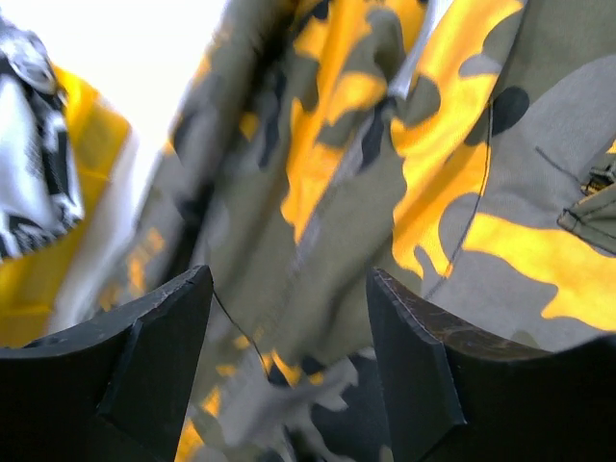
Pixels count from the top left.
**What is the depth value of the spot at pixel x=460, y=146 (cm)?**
23 cm

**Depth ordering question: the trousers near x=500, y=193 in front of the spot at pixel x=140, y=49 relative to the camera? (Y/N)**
Y

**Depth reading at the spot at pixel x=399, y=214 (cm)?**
22 cm

